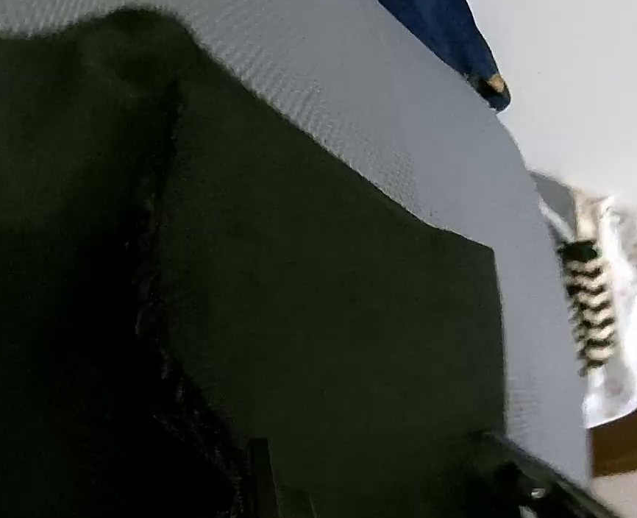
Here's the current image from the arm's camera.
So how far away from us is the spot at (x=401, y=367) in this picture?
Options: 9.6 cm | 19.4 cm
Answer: 19.4 cm
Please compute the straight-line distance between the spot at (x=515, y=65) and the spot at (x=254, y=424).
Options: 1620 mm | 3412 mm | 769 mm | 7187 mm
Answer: 769 mm
